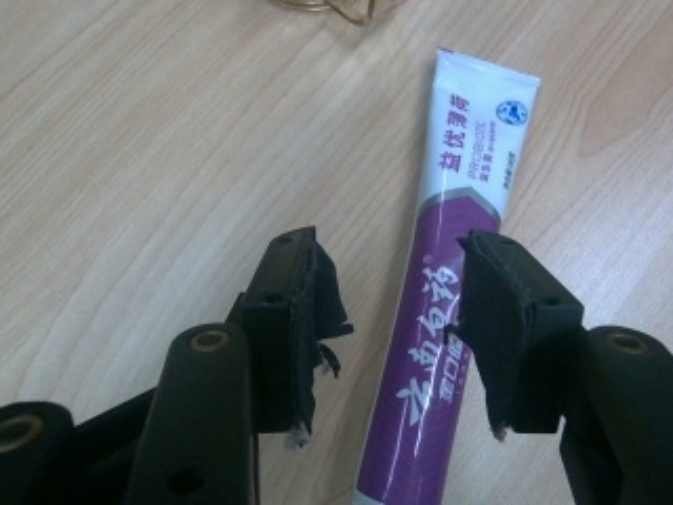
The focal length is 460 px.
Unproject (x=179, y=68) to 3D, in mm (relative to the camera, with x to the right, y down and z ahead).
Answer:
(-70, -83, 205)

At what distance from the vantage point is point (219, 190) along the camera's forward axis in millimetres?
193

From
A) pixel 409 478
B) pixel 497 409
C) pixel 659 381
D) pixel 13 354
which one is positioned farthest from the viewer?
pixel 13 354

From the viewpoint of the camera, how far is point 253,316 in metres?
0.076

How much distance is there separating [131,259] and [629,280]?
20.1 cm

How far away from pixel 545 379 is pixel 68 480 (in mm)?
72

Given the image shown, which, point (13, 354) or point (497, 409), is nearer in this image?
point (497, 409)

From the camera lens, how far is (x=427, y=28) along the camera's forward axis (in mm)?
202

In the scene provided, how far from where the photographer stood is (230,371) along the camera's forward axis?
2.63 inches

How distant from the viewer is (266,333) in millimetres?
76

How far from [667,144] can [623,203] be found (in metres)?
0.033

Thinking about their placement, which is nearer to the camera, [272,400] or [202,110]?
[272,400]

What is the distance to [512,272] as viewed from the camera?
83 millimetres

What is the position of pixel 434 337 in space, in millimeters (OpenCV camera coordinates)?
(33, 28, 151)

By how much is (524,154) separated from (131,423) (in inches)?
6.93

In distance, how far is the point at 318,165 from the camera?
0.193 metres

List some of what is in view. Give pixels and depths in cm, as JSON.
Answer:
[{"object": "tube", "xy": [461, 167], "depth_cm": 17.0}]

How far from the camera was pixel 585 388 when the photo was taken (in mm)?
66
